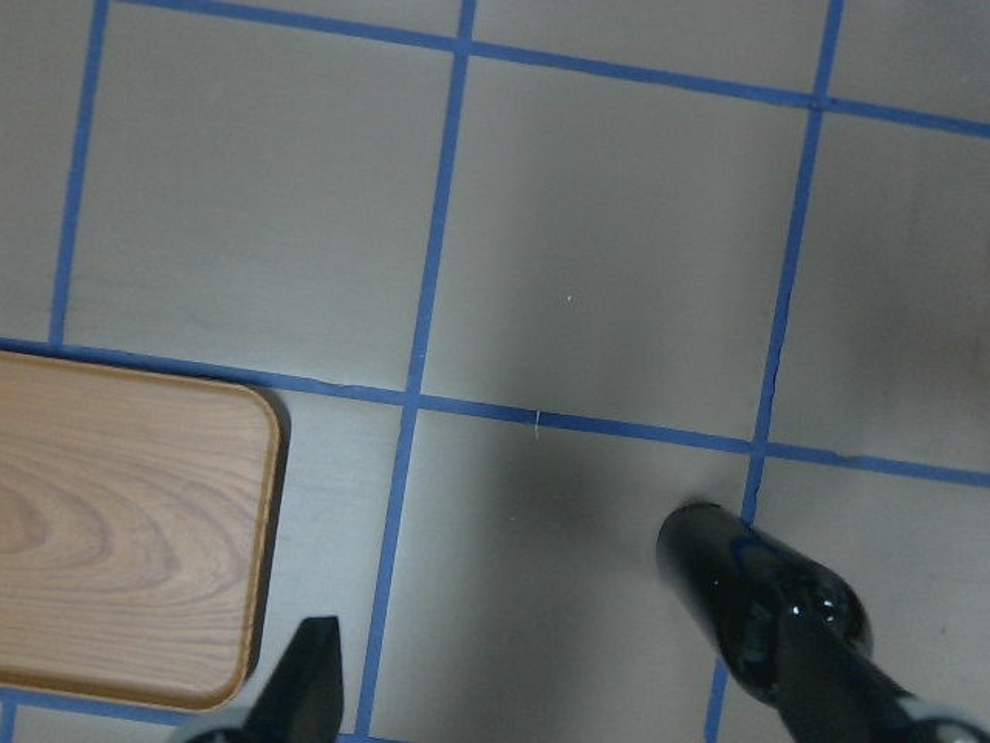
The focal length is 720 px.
* **the wooden tray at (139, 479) side relative to gripper (left/right):** left
* **forward distance from fingertips along the tool axis to the wooden tray:** 32.1 centimetres
